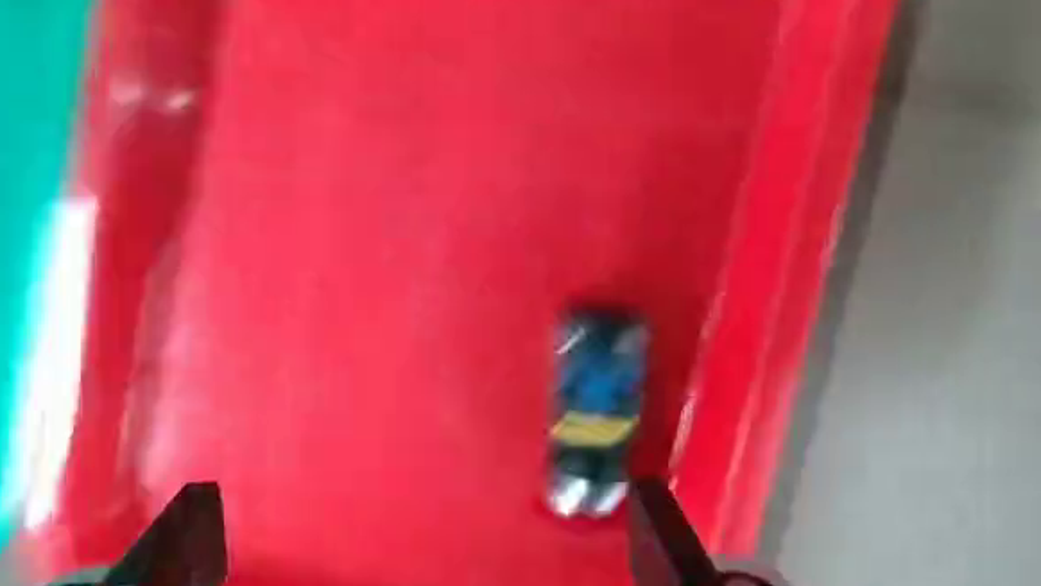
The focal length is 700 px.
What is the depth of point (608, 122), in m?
0.258
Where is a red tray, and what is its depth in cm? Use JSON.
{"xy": [450, 76], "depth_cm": 26.2}
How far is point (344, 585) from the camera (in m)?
0.279
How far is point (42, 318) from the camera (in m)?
0.281
